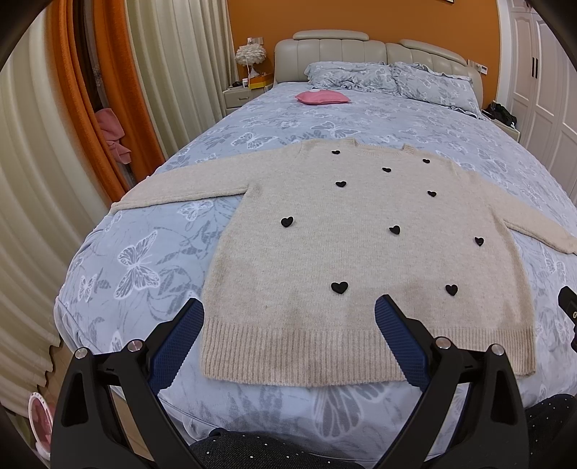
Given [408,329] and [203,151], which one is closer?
[408,329]

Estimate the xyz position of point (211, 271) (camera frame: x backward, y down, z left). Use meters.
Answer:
(-0.276, 0.049, 0.100)

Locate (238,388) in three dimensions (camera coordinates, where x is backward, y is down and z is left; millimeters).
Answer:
(-181, 156, 50)

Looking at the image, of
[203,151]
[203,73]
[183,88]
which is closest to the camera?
[203,151]

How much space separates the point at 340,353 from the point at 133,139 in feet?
4.618

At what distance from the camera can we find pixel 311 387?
0.582 feet

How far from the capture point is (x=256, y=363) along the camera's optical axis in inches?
7.81

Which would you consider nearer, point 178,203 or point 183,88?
point 178,203

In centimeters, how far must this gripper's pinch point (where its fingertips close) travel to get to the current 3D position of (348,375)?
13.0

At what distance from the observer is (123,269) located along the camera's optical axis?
0.303m

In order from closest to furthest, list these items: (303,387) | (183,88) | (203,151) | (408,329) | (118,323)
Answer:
1. (408,329)
2. (303,387)
3. (118,323)
4. (203,151)
5. (183,88)

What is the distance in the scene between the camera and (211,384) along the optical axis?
0.605 feet

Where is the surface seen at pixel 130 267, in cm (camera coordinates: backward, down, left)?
(-30.3, 5.7, 26.6)

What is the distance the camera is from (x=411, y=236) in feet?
0.949

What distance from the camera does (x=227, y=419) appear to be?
158 millimetres

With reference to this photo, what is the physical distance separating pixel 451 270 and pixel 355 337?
6.63 inches

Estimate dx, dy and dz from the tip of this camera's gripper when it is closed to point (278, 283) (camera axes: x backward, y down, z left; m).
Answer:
(-0.135, 0.025, 0.010)

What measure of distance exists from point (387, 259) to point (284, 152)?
35.1 cm

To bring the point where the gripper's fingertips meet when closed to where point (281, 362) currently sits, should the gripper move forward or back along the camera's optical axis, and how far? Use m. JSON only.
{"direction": "forward", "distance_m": 0.068}

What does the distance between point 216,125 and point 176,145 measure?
72.7 centimetres

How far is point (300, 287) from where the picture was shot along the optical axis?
25.5 cm

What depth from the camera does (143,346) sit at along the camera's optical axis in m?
0.063

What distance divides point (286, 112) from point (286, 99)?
0.271 metres

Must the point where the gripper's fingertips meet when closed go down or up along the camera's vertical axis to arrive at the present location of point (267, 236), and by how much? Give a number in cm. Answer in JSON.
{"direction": "up", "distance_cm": 3.2}

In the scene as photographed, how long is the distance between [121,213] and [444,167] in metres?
0.793

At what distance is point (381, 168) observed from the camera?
1.418ft

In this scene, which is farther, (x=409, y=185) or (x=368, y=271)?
(x=409, y=185)
